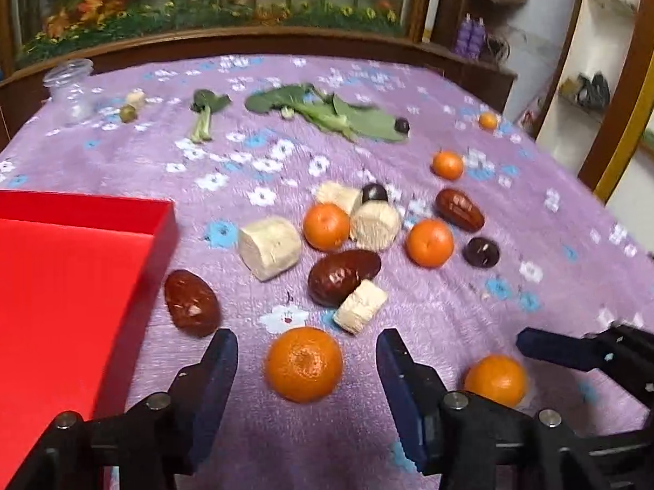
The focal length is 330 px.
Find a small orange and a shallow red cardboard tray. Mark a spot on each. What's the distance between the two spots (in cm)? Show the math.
Small orange: at (303, 362), depth ≈ 14.3 cm
Shallow red cardboard tray: at (31, 354), depth ≈ 14.1 cm
Gap across the image ≈ 16.6 cm
Depth gap = 14.3 - 14.1 = 0.2 cm
Straight-line distance = sqrt(gap across the image^2 + depth gap^2) = sqrt(16.6^2 + 0.2^2) = 16.6 cm
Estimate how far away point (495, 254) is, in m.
0.230
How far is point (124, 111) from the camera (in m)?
0.358
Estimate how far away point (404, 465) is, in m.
0.134
